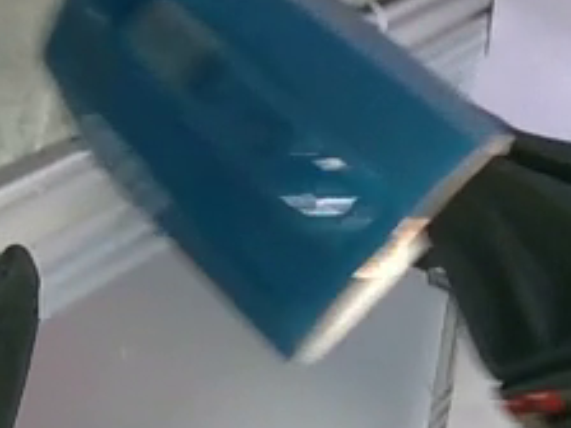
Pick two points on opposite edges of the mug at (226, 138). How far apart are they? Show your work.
True size ≈ 7.4 cm
Edges: (148, 217), (355, 10)
Apparent size = sqrt((355 - 148)^2 + (217 - 10)^2) = 293 px
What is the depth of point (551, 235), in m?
0.269
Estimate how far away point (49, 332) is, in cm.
54.8
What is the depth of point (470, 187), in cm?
27.7
